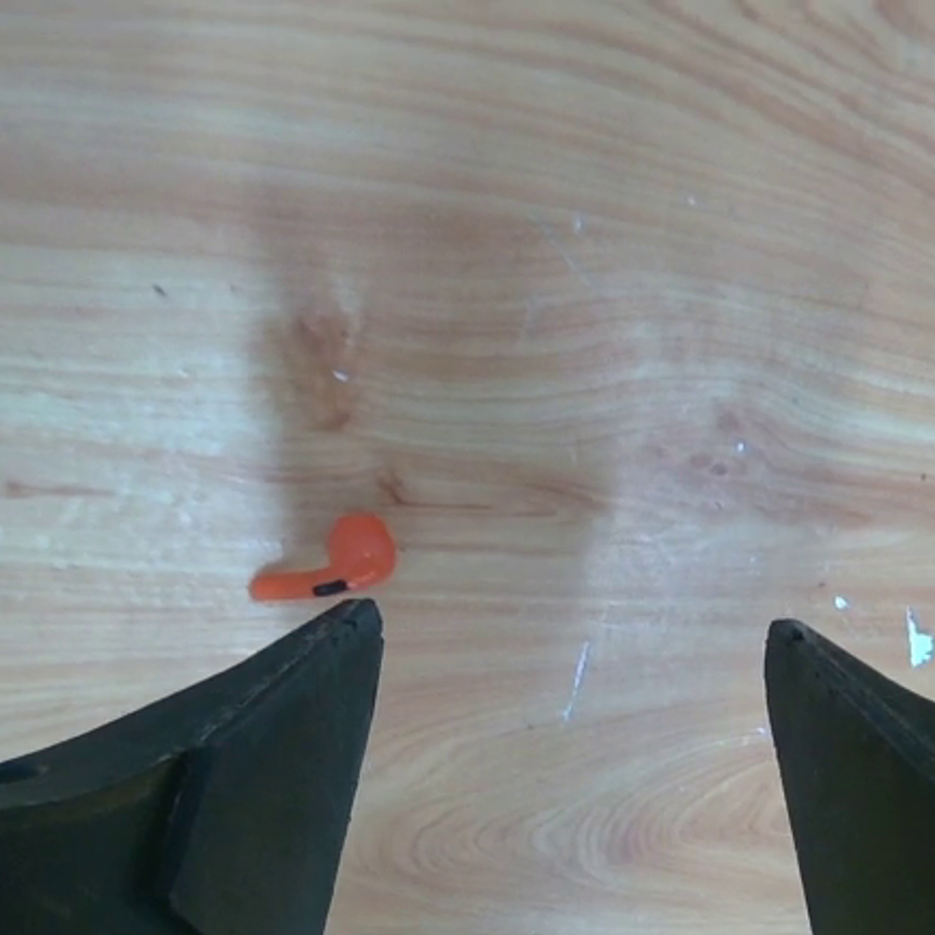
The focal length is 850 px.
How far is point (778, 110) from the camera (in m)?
0.18
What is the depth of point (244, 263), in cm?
16.9
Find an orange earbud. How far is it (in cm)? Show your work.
Location: (358, 539)
Endpoints: (292, 598), (389, 530)
Size in pixels = √((389 − 292)² + (598 − 530)²) = 118 px
True size ≈ 2.7 cm
Distance from the camera = focal length × true size ÷ size in pixels = 850 × 2.7 ÷ 118 = 19.4 cm
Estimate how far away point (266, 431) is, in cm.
17.9
